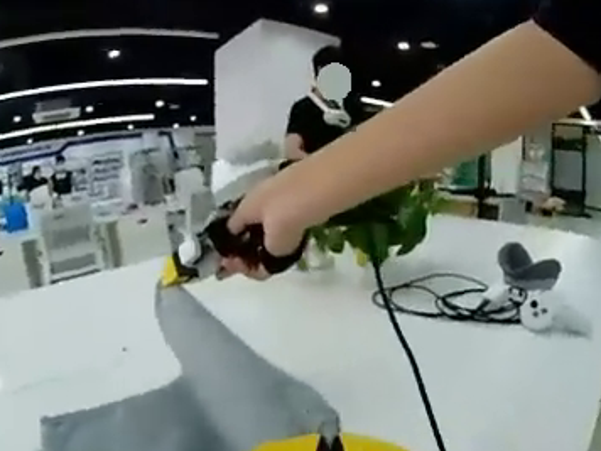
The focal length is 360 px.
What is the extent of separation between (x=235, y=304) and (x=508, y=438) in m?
0.555

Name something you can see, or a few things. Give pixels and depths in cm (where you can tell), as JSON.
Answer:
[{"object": "black cable", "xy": [414, 353]}, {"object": "grey towel", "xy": [179, 445], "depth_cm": 30.4}, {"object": "person", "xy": [319, 115], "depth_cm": 171.0}, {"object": "potted plant", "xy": [380, 220], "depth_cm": 70.5}, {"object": "grey headset", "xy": [527, 267]}]

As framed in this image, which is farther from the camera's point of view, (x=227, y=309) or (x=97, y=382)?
(x=227, y=309)

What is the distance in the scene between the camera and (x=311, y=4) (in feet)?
10.783

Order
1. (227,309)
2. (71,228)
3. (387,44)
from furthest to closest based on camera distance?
(387,44) → (71,228) → (227,309)

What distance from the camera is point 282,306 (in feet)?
2.239

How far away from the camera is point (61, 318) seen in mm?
647

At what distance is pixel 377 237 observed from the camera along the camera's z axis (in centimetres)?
69.7

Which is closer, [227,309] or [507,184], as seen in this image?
[227,309]

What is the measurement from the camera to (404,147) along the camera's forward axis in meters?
0.234

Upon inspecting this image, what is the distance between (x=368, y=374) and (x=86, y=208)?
281.2cm

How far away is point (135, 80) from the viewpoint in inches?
184.63

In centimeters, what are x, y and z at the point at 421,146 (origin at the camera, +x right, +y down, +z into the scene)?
(8.0, -5.6, 23.0)

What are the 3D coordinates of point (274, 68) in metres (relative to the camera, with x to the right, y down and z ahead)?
(-0.296, -1.585, 3.368)

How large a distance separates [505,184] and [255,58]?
4.499 metres

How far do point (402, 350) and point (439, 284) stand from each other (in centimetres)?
32.4

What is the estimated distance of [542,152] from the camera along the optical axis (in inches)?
205.04

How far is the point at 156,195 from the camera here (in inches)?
134.90
